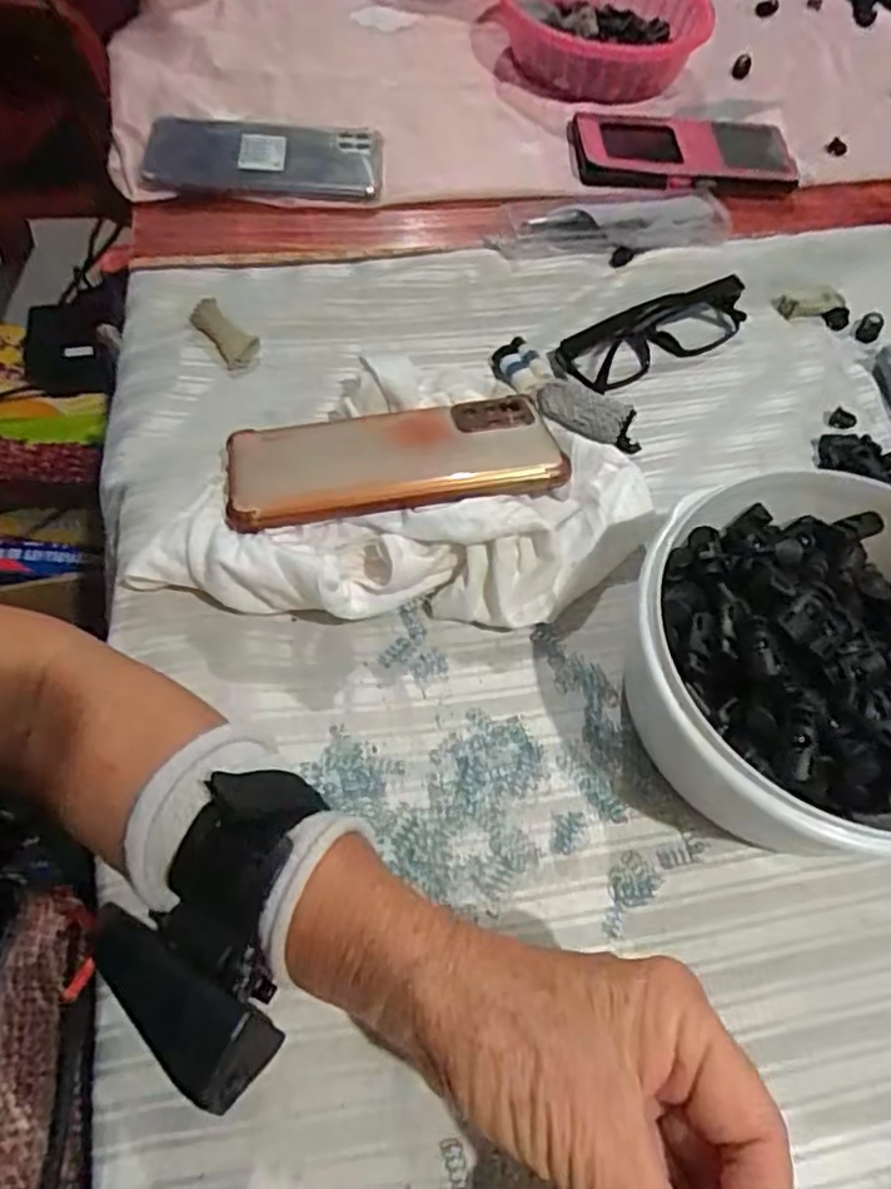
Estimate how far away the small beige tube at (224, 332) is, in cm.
42.7
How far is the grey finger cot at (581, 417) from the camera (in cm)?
41.5
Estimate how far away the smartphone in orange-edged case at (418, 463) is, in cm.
36.7
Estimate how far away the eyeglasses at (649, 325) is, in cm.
44.6
